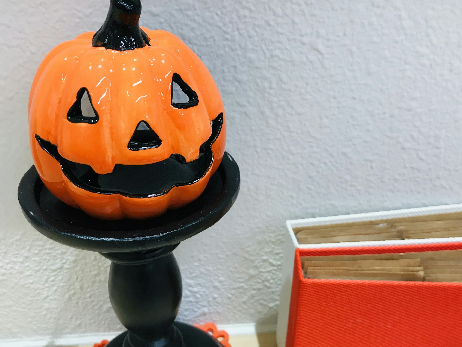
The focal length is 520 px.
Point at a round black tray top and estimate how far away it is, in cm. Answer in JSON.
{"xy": [128, 230], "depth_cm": 28.2}
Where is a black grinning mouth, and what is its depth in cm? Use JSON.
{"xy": [140, 173], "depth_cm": 31.4}
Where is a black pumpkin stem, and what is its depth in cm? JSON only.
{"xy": [122, 23], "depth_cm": 26.8}
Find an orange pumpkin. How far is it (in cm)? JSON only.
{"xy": [125, 118], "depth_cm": 25.9}
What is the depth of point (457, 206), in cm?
42.2
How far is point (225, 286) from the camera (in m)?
0.456
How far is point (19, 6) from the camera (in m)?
0.331
